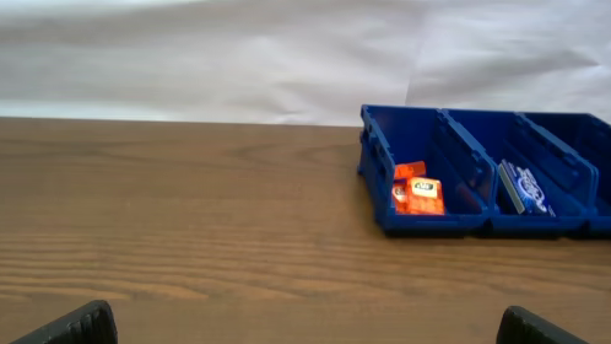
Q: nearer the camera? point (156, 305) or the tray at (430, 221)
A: point (156, 305)
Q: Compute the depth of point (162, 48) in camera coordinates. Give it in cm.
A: 55.5
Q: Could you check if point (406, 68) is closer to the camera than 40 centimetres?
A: no
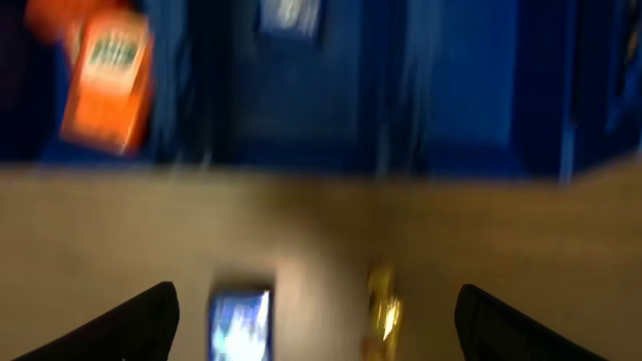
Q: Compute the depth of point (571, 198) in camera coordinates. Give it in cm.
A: 23.0
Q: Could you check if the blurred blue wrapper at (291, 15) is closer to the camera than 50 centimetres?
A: yes
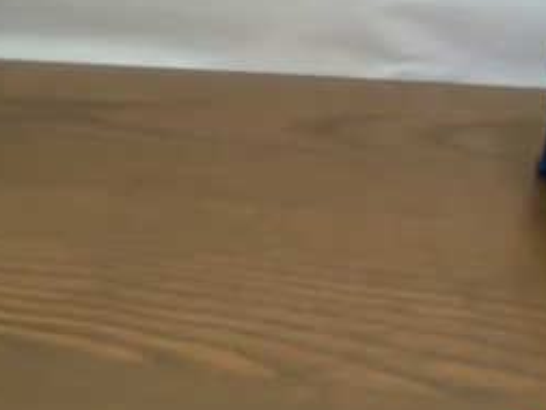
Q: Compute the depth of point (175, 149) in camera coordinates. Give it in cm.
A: 50.5
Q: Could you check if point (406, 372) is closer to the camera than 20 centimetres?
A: no
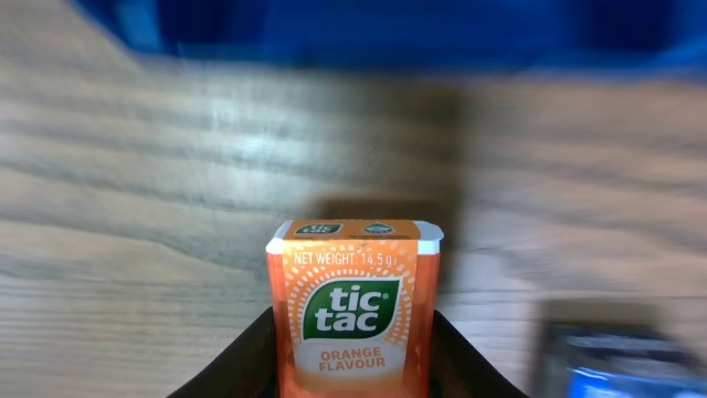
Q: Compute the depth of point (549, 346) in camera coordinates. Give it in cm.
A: 12.0
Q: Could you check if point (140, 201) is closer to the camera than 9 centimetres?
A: no
